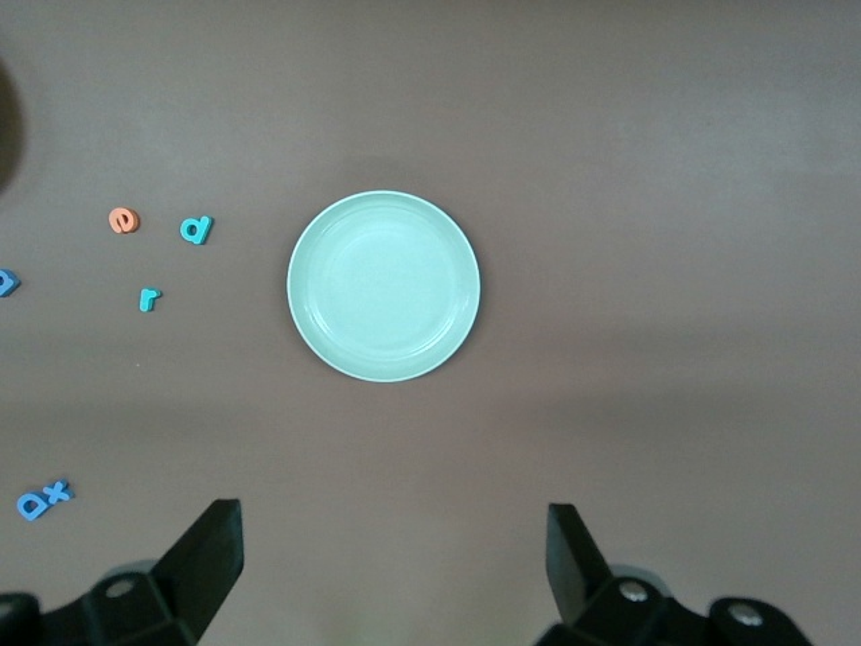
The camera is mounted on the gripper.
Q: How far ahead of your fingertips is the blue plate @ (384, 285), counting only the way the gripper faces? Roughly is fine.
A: Around 40 centimeters.
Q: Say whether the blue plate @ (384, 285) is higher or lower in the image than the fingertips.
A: Higher.
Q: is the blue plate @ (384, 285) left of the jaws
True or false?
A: True.
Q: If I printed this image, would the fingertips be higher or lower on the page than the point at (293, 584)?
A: Higher.
